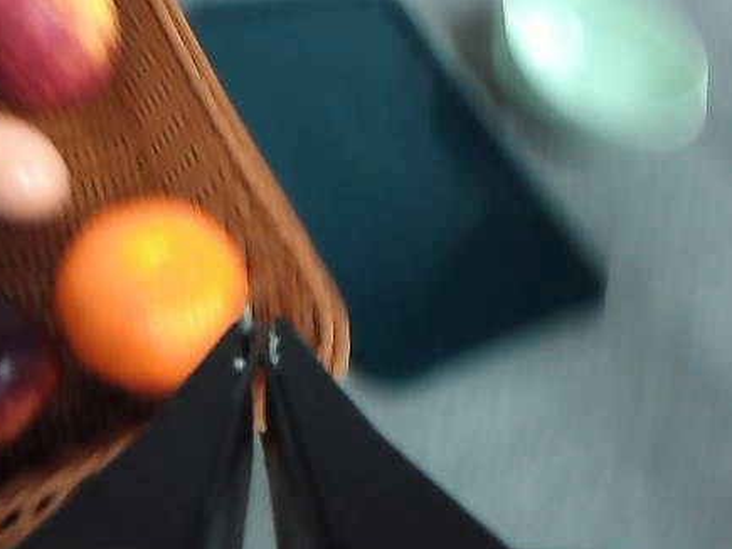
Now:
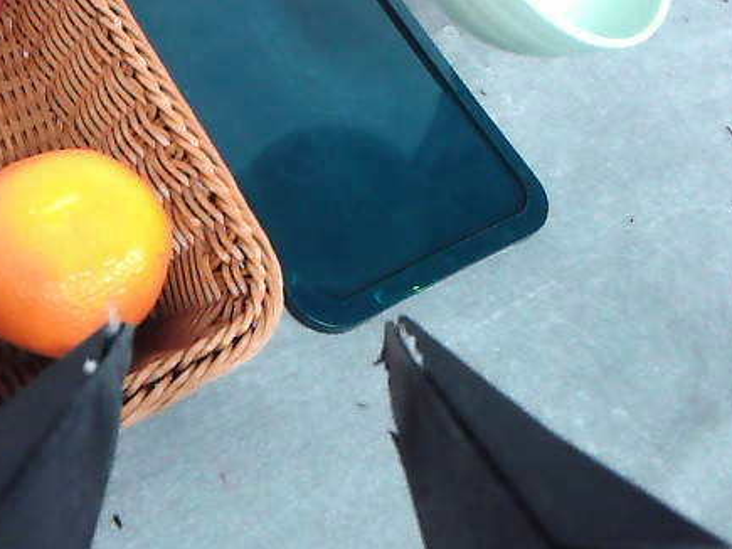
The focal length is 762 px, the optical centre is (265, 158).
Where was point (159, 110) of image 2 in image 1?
[240, 170]
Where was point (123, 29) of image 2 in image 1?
[212, 96]
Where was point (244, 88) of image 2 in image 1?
[316, 156]
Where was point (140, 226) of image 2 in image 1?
[219, 269]
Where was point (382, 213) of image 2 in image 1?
[445, 281]
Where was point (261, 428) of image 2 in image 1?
hidden
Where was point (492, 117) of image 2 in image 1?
[555, 196]
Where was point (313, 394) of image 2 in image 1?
hidden
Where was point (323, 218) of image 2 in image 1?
[388, 282]
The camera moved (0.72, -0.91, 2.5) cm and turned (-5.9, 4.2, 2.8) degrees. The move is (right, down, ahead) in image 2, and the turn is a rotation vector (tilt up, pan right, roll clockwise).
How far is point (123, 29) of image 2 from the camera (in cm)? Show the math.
Same point in image 1: (212, 96)
Lens distortion: small
Corrected for the turn = (212, 96) rotated by (5.9, -4.2, -2.8) degrees = (149, 19)
Shift in x = 149 - 123 = 26 px
Pixels from centre = 149 - 265 = -116 px
Depth = (focal length * move right - pixels from centre * move ahead) / shift = (762 * 0.72 - (-116) * 2.5) / 26 = (548.64 - (-290)) / 26 = 838.64 / 26 = 32.3 cm
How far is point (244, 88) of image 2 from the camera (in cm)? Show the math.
Same point in image 1: (316, 156)
Lens distortion: small
Corrected for the turn = (316, 156) rotated by (5.9, -4.2, -2.8) degrees = (258, 76)
Shift in x = 258 - 244 = 14 px
Pixels from centre = 258 - 265 = -7 px
Depth = (focal length * move right - pixels from centre * move ahead) / shift = (762 * 0.72 - (-7) * 2.5) / 14 = (548.64 - (-17.5)) / 14 = 566.14 / 14 = 40.4 cm
